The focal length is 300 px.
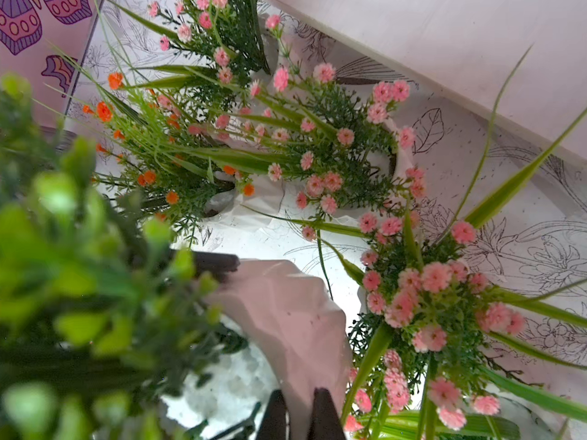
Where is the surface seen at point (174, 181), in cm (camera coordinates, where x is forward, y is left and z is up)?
(23.1, 8.9, 2.7)

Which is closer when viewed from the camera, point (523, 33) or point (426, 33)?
point (523, 33)

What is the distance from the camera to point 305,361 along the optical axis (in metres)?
0.094

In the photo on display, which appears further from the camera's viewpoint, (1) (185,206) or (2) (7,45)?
(2) (7,45)

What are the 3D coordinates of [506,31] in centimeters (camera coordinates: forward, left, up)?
(22.1, -15.1, 12.4)

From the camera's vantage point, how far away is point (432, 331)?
13.3cm

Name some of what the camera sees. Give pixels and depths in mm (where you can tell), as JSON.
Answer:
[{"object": "dark bar", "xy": [213, 262]}, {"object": "white pot", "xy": [285, 316], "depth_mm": 99}]

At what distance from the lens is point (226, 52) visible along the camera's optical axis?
0.219m

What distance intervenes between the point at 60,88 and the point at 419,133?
0.643 meters

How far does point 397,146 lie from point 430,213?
0.147 metres

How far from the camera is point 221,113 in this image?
216mm

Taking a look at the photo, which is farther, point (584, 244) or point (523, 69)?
point (584, 244)

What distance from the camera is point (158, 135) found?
20.9cm

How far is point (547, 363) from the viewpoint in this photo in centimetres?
24.3

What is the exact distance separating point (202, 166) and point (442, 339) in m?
0.194

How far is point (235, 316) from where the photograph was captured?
0.090 m

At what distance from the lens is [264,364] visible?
0.094 m

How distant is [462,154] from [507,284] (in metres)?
0.114
